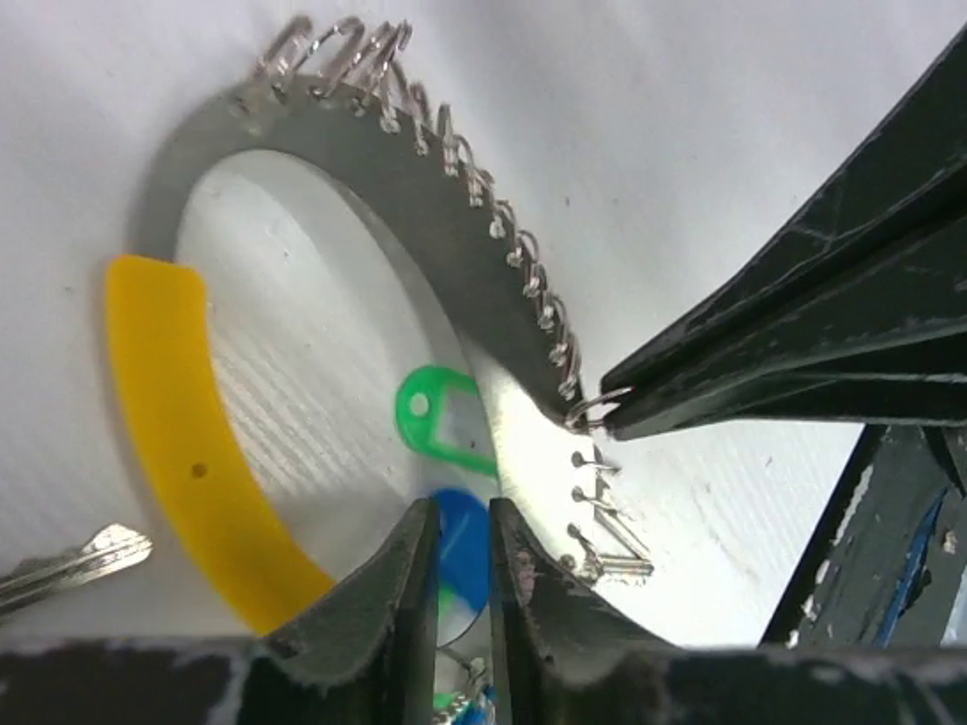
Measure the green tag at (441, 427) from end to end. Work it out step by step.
Physical size ≈ 2.5 cm
Endpoints: (426, 366), (451, 463)
Size in pixels = √((451 − 426)² + (463 − 366)²) = 100 px
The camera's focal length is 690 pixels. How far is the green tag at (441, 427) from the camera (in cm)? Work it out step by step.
Distance from the camera = focal length × physical size / size in pixels = 690 × 2.5 / 100 = 17.2 cm
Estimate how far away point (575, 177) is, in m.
0.198
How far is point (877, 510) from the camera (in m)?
0.307
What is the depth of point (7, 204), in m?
0.116
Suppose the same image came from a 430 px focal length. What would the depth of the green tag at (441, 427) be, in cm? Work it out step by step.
Distance from the camera = focal length × physical size / size in pixels = 430 × 2.5 / 100 = 10.8 cm
